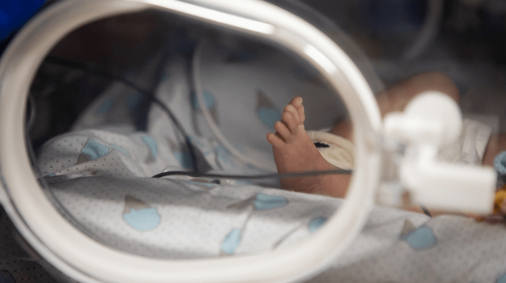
est. distance the spot at (179, 236) to the incubator porthole at (142, 139) (mm) = 106
the white cable at (210, 119) depth estimate (mm) = 276
farther one between the incubator porthole at (142, 139) and the spot at (179, 236) = incubator porthole at (142, 139)
the spot at (187, 241) depth (from camera) (mm) = 166
nearer to lens (the spot at (35, 35) / the spot at (475, 147)) = spot at (35, 35)
real distance the spot at (187, 241) to the white cable at (210, 119) (mm) = 128
